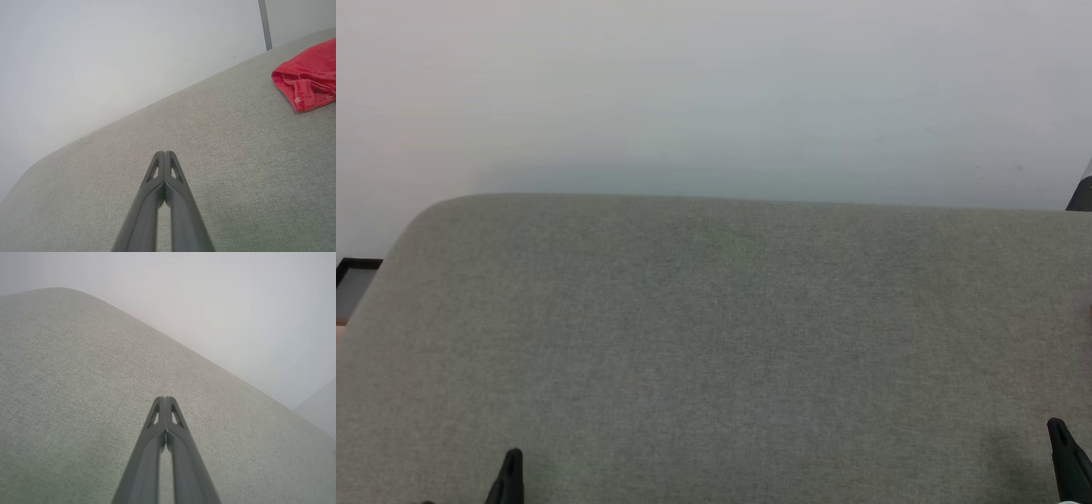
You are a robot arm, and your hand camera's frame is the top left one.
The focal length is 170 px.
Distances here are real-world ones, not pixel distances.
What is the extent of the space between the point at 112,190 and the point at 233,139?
20.2 centimetres

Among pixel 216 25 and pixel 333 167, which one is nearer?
pixel 333 167

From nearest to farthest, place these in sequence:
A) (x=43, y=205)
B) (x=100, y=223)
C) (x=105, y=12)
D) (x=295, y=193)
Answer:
(x=295, y=193) → (x=100, y=223) → (x=43, y=205) → (x=105, y=12)

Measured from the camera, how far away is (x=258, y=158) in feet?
0.656

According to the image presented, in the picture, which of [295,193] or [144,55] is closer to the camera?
[295,193]

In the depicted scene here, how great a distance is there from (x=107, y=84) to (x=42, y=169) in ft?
1.165

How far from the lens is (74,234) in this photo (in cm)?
24.5

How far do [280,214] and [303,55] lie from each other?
0.228 meters

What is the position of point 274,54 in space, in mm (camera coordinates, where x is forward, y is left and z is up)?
(373, -224, 150)

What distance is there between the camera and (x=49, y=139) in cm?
75.4

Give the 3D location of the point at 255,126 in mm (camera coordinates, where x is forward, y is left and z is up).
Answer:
(234, -117, -1)

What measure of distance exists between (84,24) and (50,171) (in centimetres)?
44.4

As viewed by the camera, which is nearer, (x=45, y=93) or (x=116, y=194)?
(x=116, y=194)

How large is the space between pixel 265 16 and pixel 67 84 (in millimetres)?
697

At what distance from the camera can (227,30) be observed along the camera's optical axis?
545 millimetres

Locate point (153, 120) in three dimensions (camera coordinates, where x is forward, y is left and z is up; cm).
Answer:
(38.1, 3.2, 1.2)

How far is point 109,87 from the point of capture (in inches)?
25.36

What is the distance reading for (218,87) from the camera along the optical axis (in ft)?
1.183

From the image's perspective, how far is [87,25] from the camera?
53.4 centimetres

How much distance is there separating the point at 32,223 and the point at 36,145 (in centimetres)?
56.5

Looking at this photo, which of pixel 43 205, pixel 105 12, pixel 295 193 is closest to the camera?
pixel 295 193

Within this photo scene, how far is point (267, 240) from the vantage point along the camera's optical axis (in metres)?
0.142

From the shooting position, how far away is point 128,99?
669mm
